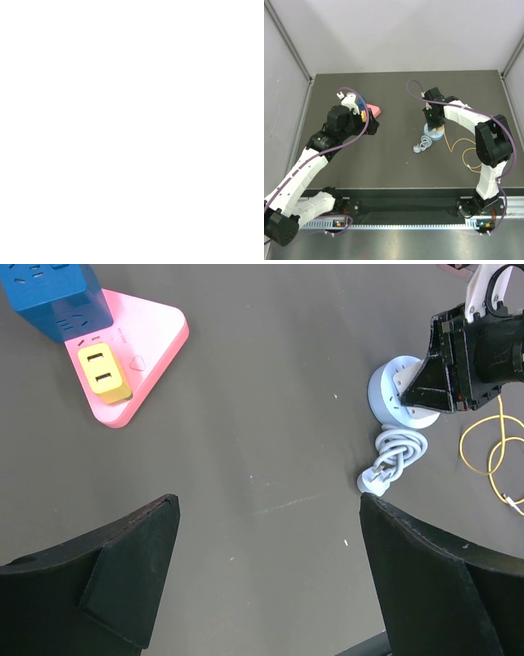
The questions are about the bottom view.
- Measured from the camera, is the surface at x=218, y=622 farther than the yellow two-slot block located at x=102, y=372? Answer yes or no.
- yes
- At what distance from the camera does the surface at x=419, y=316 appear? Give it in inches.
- 18.9 in
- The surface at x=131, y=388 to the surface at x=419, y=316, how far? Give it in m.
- 0.429 m
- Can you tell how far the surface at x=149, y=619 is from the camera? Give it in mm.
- 114 mm
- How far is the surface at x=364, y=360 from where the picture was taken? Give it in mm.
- 438 mm
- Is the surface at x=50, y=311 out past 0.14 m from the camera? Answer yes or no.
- yes
